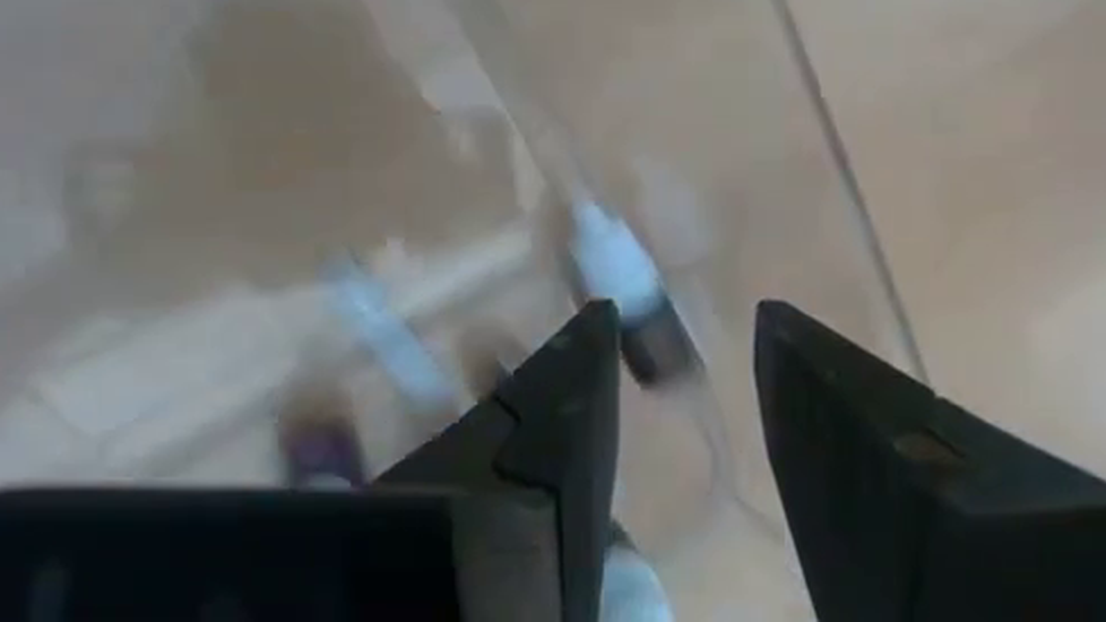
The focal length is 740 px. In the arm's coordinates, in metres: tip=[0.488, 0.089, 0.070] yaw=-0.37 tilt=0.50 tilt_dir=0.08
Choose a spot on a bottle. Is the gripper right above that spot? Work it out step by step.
Bottle: pixel (616, 281)
Spot straight below the gripper: (517, 254)
Offset right in the picture ≈ 0.017 m
Offset up in the picture ≈ -0.005 m
Picture right, in the arm's axes = (cos(yaw), sin(yaw)) = (cos(-0.37), sin(-0.37)) = (0.932, -0.362)
Picture up, in the arm's axes = (-sin(yaw), cos(yaw)) = (0.362, 0.932)
Move = offset right · picture right + offset up · picture up = 0.017 · (0.932, -0.362) + (-0.005) · (0.362, 0.932) = (0.014, -0.011) m
Goal = tip + move = (0.488, 0.089) + (0.014, -0.011) = (0.502, 0.078) m
Distance to move = √(0.014² + (-0.011)²) = 0.018 m
Lined up (within 0.02 m)? 0.018 < 0.02, so yes
